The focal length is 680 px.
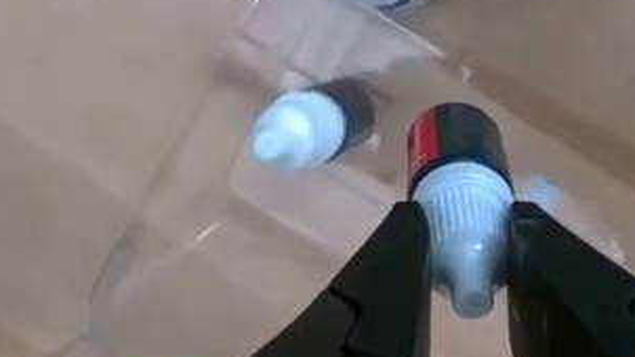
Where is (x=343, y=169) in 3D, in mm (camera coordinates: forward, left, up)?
(194, -8, 3)

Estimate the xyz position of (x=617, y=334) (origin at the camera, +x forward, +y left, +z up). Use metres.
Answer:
(0.063, -0.028, -0.015)

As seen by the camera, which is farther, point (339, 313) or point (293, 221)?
point (293, 221)

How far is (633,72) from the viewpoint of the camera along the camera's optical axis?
0.535 ft

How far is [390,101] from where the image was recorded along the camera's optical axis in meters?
0.186

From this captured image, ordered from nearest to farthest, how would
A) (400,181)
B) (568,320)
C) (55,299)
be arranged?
(568,320), (400,181), (55,299)

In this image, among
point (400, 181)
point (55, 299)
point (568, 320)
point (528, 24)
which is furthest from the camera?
point (55, 299)

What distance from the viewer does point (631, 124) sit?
0.166 m

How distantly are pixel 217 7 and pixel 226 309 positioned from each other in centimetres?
9.2

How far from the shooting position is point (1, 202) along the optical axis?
236mm

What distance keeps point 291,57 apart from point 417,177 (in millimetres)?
83

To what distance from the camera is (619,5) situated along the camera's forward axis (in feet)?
0.526

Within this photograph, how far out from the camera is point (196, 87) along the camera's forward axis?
20.4 centimetres

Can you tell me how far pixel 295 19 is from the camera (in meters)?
0.189

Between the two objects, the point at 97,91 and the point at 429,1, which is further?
the point at 97,91

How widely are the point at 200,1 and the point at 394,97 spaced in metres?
0.063

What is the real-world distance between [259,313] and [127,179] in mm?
58

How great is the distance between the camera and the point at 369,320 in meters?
0.069

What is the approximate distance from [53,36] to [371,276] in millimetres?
170

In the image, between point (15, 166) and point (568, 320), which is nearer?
point (568, 320)

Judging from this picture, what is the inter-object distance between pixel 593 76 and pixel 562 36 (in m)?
0.013

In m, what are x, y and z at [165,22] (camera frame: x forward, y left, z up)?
(0.202, 0.044, 0.046)

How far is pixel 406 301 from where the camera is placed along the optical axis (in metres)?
0.073
